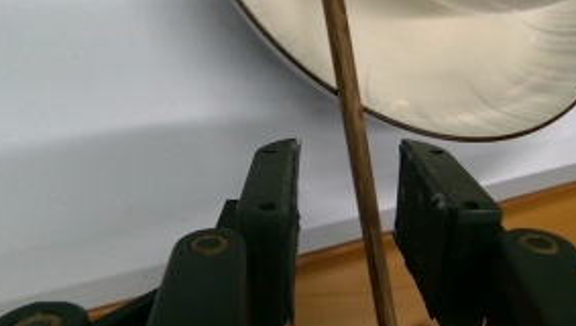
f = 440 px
Input: Is the white saucer near (456,64) farther from the camera than the spot at pixel (285,296), or is it the other way around?
Output: The white saucer near (456,64) is further.
Input: Depth estimate for the thin brown chopstick near (351,117), please.
Output: I'd say 11.6 centimetres.
Input: Of the two, the spot at pixel (167,186) and the spot at pixel (359,151), which one is farther back?
Output: I think the spot at pixel (167,186).
Input: If you measured from the camera, would the spot at pixel (497,174) or the spot at pixel (463,196) be closer?
Output: Going with the spot at pixel (463,196).
Input: How far is the spot at pixel (47,157) from the thin brown chopstick near (351,117)?
Output: approx 8.4 centimetres
